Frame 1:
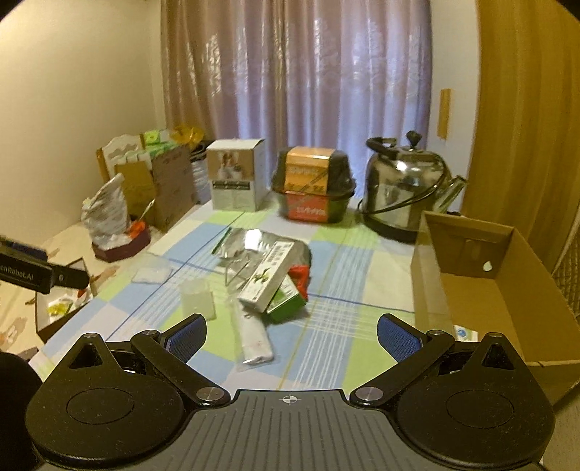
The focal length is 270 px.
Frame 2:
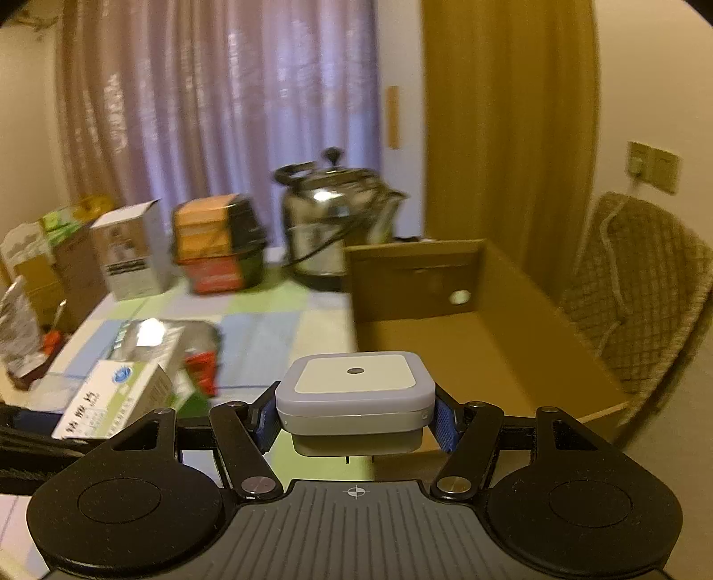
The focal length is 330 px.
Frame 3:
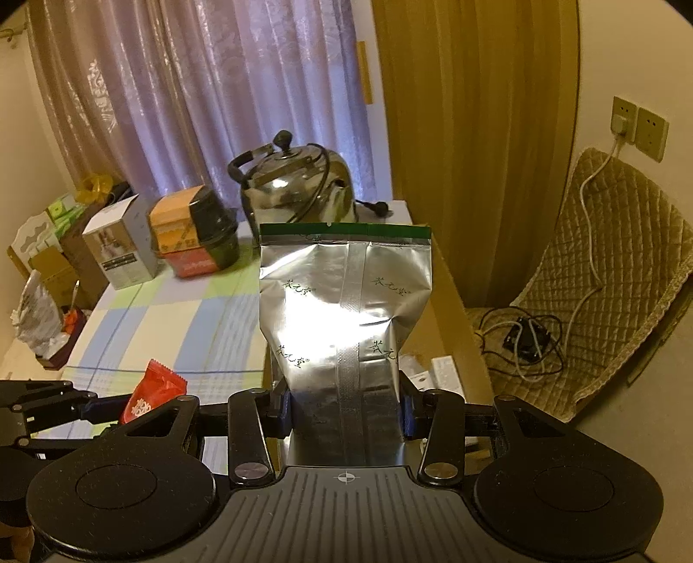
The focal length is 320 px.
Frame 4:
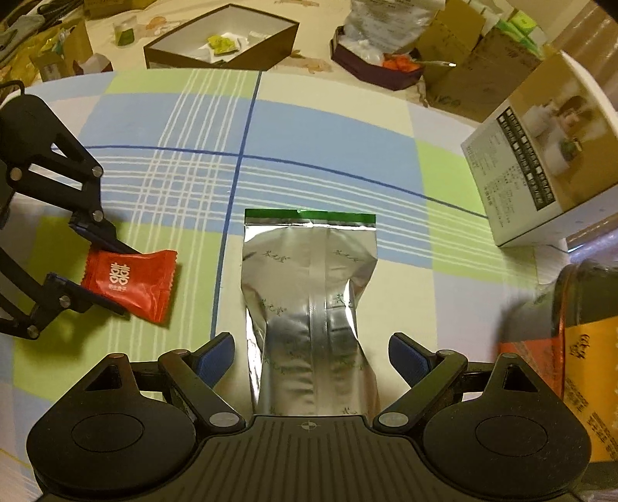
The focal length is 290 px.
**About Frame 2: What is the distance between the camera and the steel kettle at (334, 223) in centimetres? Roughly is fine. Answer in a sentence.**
The estimated depth of the steel kettle at (334, 223) from the camera is 55 centimeters.

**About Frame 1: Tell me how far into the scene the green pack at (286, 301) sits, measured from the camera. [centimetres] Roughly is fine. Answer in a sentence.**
The green pack at (286, 301) lies at roughly 39 centimeters from the camera.

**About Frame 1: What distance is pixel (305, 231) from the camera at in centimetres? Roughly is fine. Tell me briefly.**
Along the camera's viewing axis, pixel (305, 231) is 64 centimeters out.

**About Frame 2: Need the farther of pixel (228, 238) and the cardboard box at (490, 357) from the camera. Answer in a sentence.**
Of pixel (228, 238) and the cardboard box at (490, 357), the one sitting further away is pixel (228, 238).

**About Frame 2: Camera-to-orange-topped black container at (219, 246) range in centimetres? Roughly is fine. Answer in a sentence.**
Seen from the camera, the orange-topped black container at (219, 246) lies at a depth of 55 centimeters.

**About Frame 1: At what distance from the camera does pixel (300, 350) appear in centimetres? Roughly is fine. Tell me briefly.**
In camera coordinates, pixel (300, 350) has a depth of 36 centimeters.

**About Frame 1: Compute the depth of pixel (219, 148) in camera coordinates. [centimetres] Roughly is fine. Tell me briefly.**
The camera depth at pixel (219, 148) is 65 centimeters.

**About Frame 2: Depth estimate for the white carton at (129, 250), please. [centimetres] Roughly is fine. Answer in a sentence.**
In camera coordinates, the white carton at (129, 250) has a depth of 56 centimeters.

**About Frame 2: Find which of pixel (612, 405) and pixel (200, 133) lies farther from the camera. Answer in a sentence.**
Comparing pixel (612, 405) with pixel (200, 133), the object at greater depth is pixel (200, 133).

